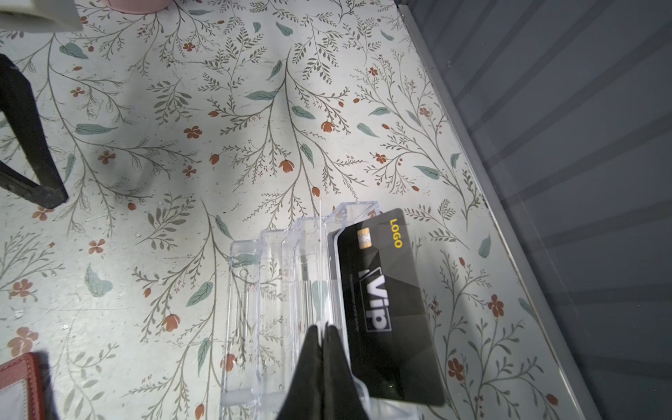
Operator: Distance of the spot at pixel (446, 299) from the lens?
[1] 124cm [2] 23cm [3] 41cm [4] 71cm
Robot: [2]
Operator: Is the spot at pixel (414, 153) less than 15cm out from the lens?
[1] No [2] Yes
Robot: [1]
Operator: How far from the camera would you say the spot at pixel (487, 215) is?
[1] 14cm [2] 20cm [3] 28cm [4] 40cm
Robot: [3]
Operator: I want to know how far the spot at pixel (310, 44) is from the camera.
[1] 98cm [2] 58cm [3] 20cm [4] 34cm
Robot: [4]
